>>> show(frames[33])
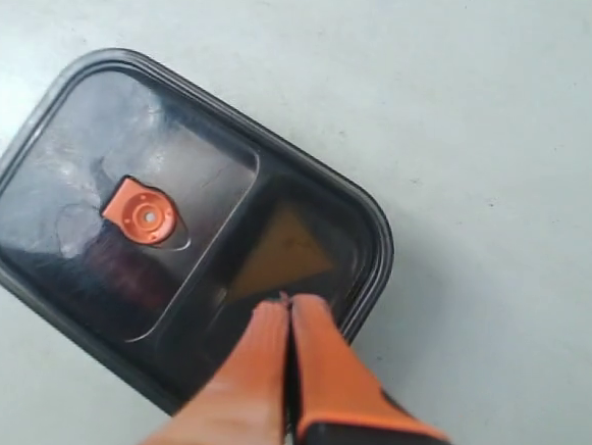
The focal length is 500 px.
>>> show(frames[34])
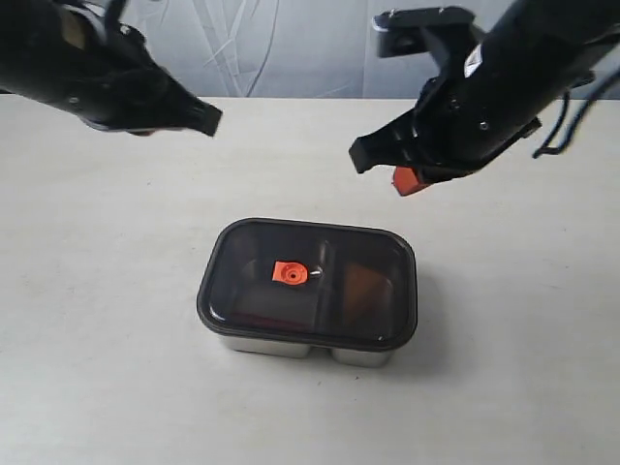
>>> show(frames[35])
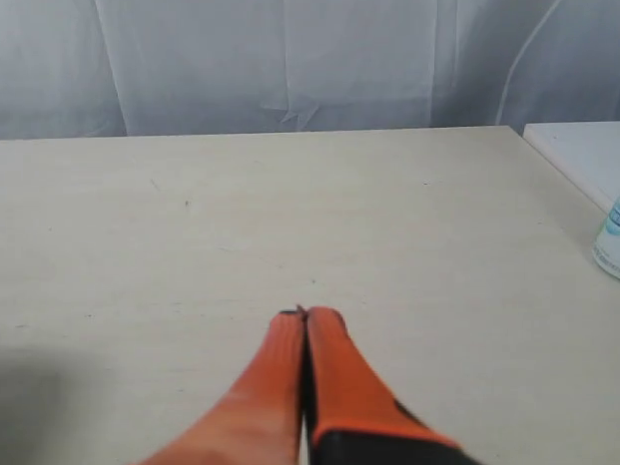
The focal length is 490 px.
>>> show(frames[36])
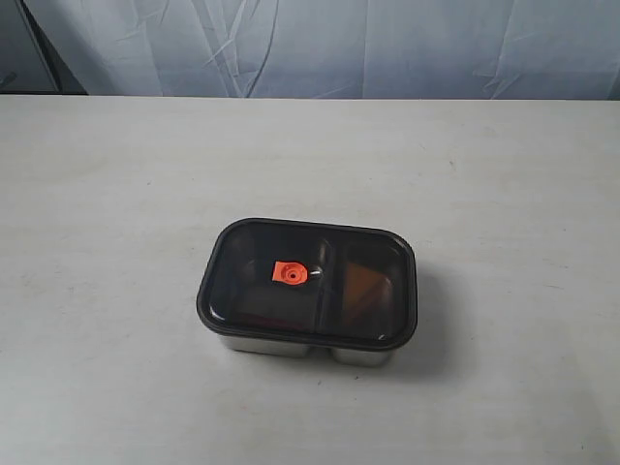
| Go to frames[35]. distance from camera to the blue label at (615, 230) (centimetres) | 42.6 |
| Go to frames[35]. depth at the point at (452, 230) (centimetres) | 50.0 |
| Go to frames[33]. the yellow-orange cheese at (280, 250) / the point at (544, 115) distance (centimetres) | 19.2 |
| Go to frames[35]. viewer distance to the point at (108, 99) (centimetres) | 70.8 |
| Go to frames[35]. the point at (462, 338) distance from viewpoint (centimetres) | 38.2 |
